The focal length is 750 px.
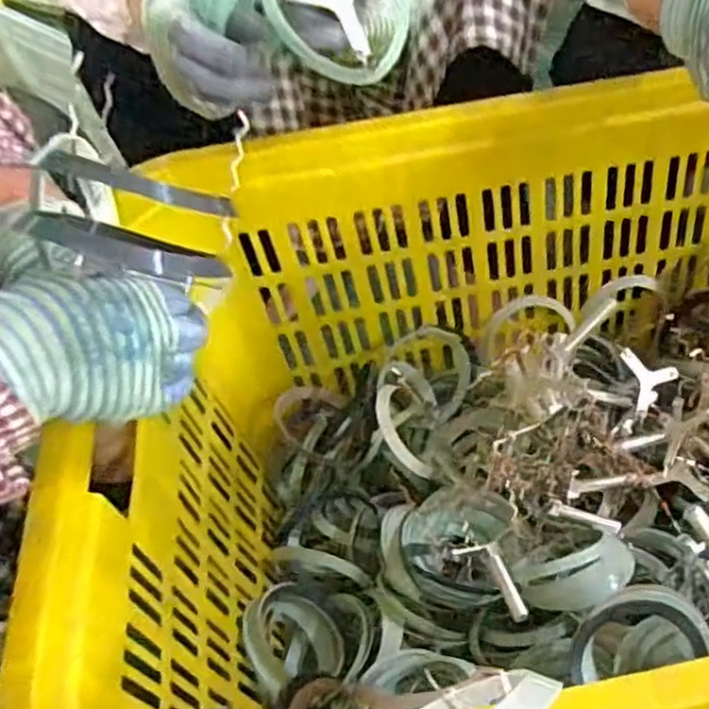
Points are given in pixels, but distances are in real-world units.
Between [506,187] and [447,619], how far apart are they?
44.3cm

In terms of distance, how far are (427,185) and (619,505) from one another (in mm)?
383

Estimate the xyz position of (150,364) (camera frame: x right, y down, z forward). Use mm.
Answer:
(-112, 12, 478)

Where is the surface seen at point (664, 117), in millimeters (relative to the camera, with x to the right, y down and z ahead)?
(308, -228, 752)

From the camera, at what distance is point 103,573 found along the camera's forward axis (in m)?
0.517

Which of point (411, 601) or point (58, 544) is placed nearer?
point (58, 544)

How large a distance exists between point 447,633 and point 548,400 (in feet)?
0.854

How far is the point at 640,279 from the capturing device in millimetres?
876

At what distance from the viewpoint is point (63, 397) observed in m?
0.458

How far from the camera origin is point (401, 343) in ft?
2.952

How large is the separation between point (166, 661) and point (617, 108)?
0.639m

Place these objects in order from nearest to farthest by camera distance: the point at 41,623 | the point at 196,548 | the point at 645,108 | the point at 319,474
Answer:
the point at 41,623, the point at 196,548, the point at 645,108, the point at 319,474

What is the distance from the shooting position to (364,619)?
0.736 metres

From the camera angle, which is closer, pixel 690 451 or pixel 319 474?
pixel 690 451

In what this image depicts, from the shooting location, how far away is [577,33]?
2.602 feet

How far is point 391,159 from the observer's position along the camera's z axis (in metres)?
0.770

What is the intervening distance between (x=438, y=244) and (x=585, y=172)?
167 mm

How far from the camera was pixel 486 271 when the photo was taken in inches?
33.76

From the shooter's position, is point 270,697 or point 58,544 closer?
point 58,544

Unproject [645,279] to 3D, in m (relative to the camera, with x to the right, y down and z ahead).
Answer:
(0.348, -0.087, 0.877)

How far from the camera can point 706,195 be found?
80.6cm

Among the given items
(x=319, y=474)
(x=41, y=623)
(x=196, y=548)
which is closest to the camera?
(x=41, y=623)

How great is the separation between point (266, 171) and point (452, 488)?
35.1 centimetres
